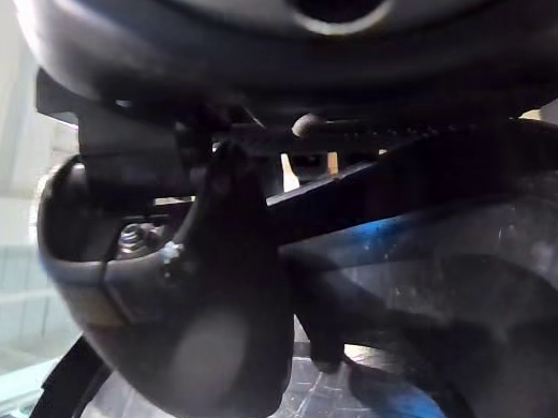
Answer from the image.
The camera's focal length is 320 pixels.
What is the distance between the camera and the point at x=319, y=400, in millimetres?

In this image, the depth of the point at x=319, y=400 is roughly 104 mm.

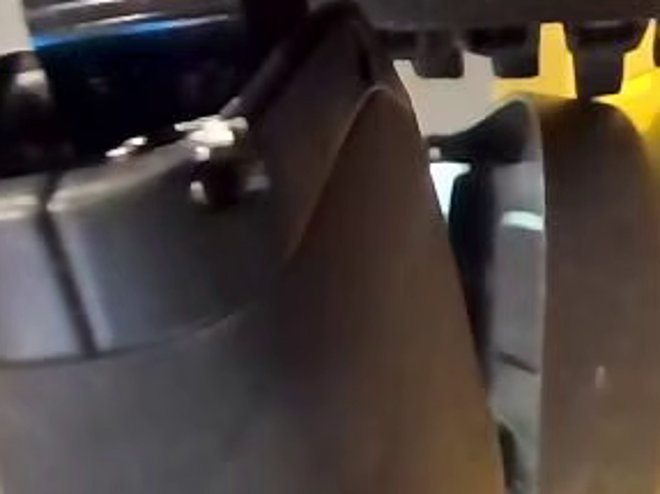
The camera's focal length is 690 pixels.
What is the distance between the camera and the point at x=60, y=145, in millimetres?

In this image, the depth of the point at x=60, y=145 is roughly 68 mm.

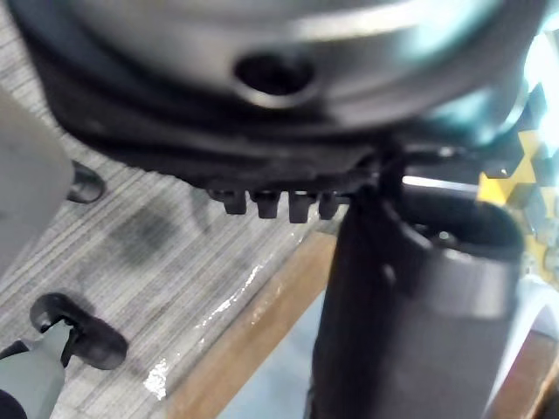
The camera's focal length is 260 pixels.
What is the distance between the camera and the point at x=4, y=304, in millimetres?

In this image, the depth of the point at x=4, y=304 is roughly 483 mm.

